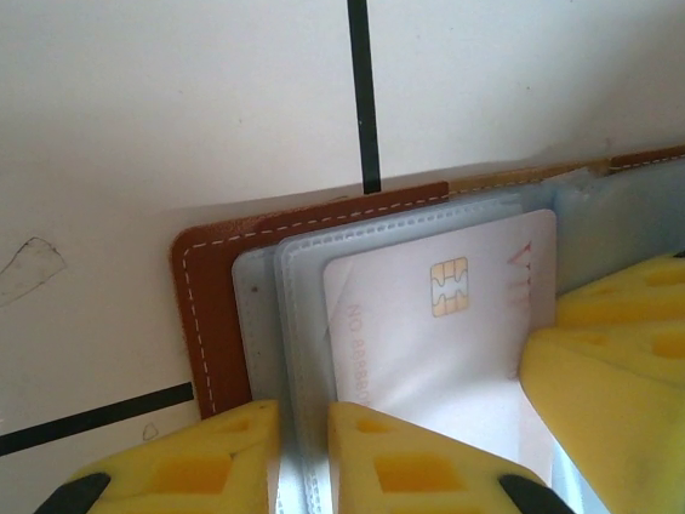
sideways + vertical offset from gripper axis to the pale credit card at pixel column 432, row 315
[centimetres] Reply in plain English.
Needs 2.6 cm to the right and 1.7 cm up to point at the pale credit card at pixel column 432, row 315.
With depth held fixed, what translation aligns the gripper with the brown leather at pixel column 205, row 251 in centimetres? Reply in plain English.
1.7 cm to the left and 3.4 cm up in the tool frame.
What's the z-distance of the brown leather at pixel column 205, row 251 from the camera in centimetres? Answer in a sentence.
I'd say 8.4 cm.
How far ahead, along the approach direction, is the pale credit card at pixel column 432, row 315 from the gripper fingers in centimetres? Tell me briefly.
1.2 cm ahead.
